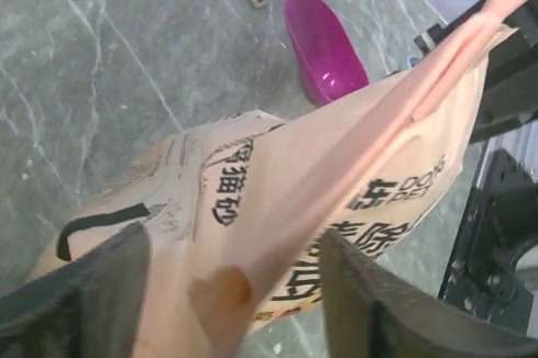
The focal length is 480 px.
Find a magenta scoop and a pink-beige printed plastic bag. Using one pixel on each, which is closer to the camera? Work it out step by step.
Magenta scoop: at (333, 74), depth ≈ 46.9 cm
Pink-beige printed plastic bag: at (388, 172), depth ≈ 14.2 cm
Depths: 14.2 < 46.9
Closer: pink-beige printed plastic bag
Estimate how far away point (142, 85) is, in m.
0.390
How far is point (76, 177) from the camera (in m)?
0.340
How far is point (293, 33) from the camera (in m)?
0.459
